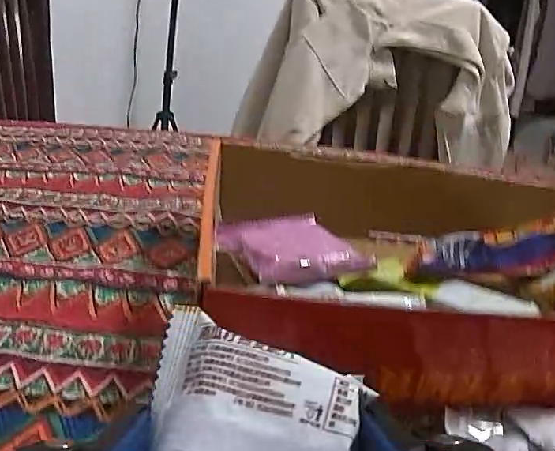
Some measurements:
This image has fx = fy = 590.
Operator: What's the range from the camera to the spot at (37,353) (millimetres)? Number only.
Robot: 296
Operator: How far is the spot at (208,307) from where the picture was taken (millimetres)? Number only.
Robot: 253
Operator: Say the depth of the spot at (353,277). [millimetres] Number only.
Robot: 379
Operator: If I'm looking through this camera, how far away is the spot at (454,74) (millimetres)? Number only.
Robot: 1234
Operator: Does the spot at (256,363) appear closer to the camera than the spot at (427,272) in this picture?
Robot: Yes.
